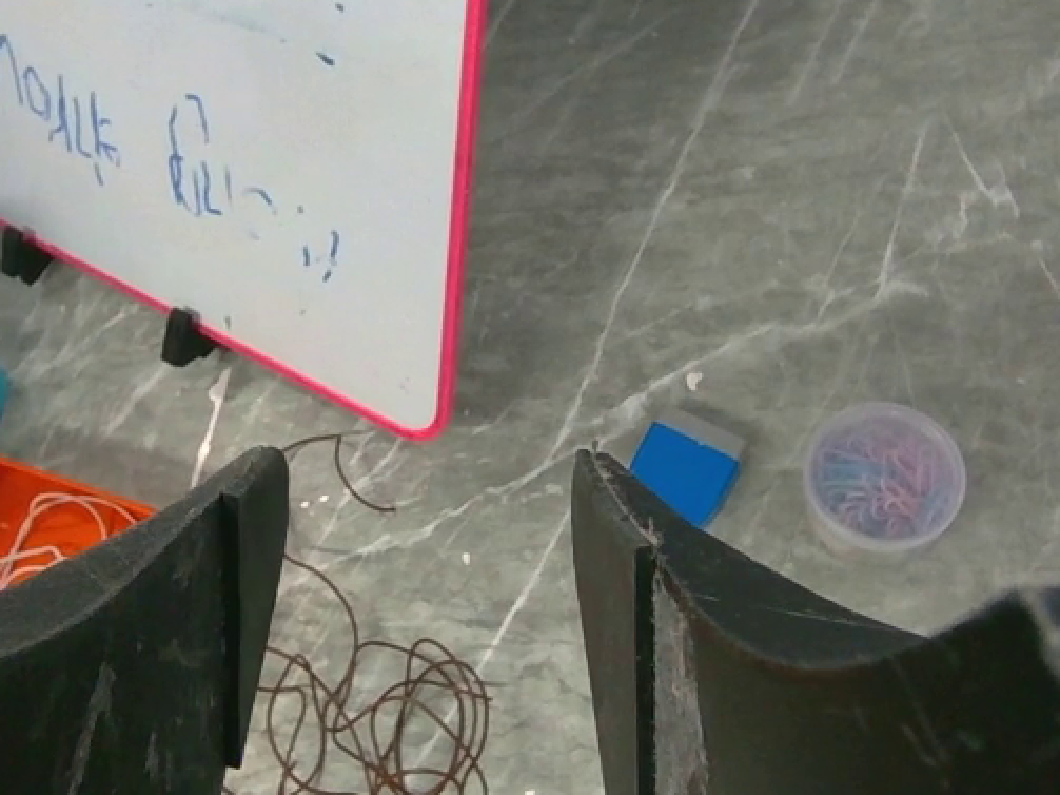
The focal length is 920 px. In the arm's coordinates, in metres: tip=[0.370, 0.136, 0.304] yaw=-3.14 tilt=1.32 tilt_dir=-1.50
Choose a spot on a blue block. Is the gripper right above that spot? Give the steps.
Blue block: at (692, 454)
Going straight down, the gripper lands at: (626, 668)
Offset right in the image ≈ 0.039 m
Offset up in the image ≈ 0.089 m
Image right, in the arm's axes = (cos(yaw), sin(yaw)) = (cos(-3.14), sin(-3.14)) = (-1.000, -0.002)
Image up, in the arm's axes = (-sin(yaw), cos(yaw)) = (0.002, -1.000)
Move = offset right × image right + offset up × image up = 0.039 × (-1.000, -0.002) + 0.089 × (0.002, -1.000) = (-0.039, -0.089) m
New position = tip + move = (0.370, 0.136) + (-0.039, -0.089) = (0.331, 0.047) m
Distance to move = √((-0.039)² + (-0.089)²) = 0.097 m
Lined up (within 0.02 m)? 0.097 ≥ 0.02, so no
